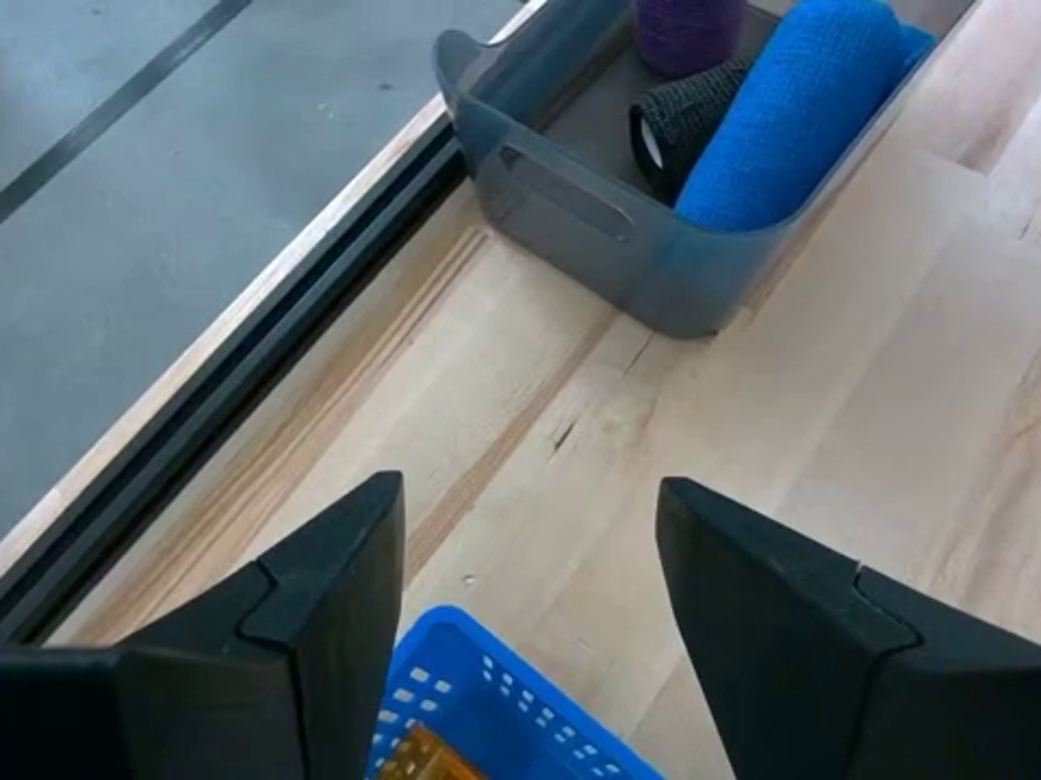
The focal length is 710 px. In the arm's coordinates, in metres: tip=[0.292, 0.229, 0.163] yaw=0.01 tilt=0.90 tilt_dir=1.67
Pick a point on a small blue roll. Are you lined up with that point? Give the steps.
Small blue roll: pixel (840, 55)
Spot straight below the gripper: (546, 681)
Gap right in the image ≈ 0.110 m
Gap up in the image ≈ 0.180 m
Image right, in the arm's axes = (cos(yaw), sin(yaw)) = (cos(0.01), sin(0.01)) = (1.000, 0.010)
Image up, in the arm's axes = (-sin(yaw), cos(yaw)) = (-0.010, 1.000)
Move = gap right · image right + gap up · image up = 0.110 · (1.000, 0.010) + 0.180 · (-0.010, 1.000) = (0.108, 0.181) m
New position = tip + move = (0.292, 0.229) + (0.108, 0.181) = (0.400, 0.410) m
Distance to move = √(0.108² + 0.181²) = 0.211 m
Lined up (within 0.02 m)? 0.211 ≥ 0.02, so no
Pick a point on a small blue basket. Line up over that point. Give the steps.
Small blue basket: pixel (465, 690)
Spot straight below the gripper: (546, 681)
Gap right in the image ≈ -0.025 m
Gap up in the image ≈ -0.005 m
Image right, in the arm's axes = (cos(yaw), sin(yaw)) = (cos(0.01), sin(0.01)) = (1.000, 0.010)
Image up, in the arm's axes = (-sin(yaw), cos(yaw)) = (-0.010, 1.000)
Move = gap right · image right + gap up · image up = -0.025 · (1.000, 0.010) + (-0.005) · (-0.010, 1.000) = (-0.025, -0.005) m
New position = tip + move = (0.292, 0.229) + (-0.025, -0.005) = (0.267, 0.224) m
Distance to move = √((-0.025)² + (-0.005)²) = 0.025 m
Lined up before moving (within 0.02 m)? 0.025 ≥ 0.02, so no
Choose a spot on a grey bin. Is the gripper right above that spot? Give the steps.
Grey bin: pixel (556, 79)
Spot straight below the gripper: (546, 681)
Gap right in the image ≈ 0.020 m
Gap up in the image ≈ 0.257 m
Image right, in the arm's axes = (cos(yaw), sin(yaw)) = (cos(0.01), sin(0.01)) = (1.000, 0.010)
Image up, in the arm's axes = (-sin(yaw), cos(yaw)) = (-0.010, 1.000)
Move = gap right · image right + gap up · image up = 0.020 · (1.000, 0.010) + 0.257 · (-0.010, 1.000) = (0.017, 0.257) m
New position = tip + move = (0.292, 0.229) + (0.017, 0.257) = (0.309, 0.486) m
Distance to move = √(0.017² + 0.257²) = 0.258 m
Lined up (within 0.02 m)? 0.258 ≥ 0.02, so no
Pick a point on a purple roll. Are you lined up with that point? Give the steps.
Purple roll: pixel (675, 50)
Spot straight below the gripper: (546, 681)
Gap right in the image ≈ 0.073 m
Gap up in the image ≈ 0.255 m
Image right, in the arm's axes = (cos(yaw), sin(yaw)) = (cos(0.01), sin(0.01)) = (1.000, 0.010)
Image up, in the arm's axes = (-sin(yaw), cos(yaw)) = (-0.010, 1.000)
Move = gap right · image right + gap up · image up = 0.073 · (1.000, 0.010) + 0.255 · (-0.010, 1.000) = (0.070, 0.256) m
New position = tip + move = (0.292, 0.229) + (0.070, 0.256) = (0.362, 0.485) m
Distance to move = √(0.070² + 0.256²) = 0.265 m
Lined up (within 0.02 m)? 0.265 ≥ 0.02, so no
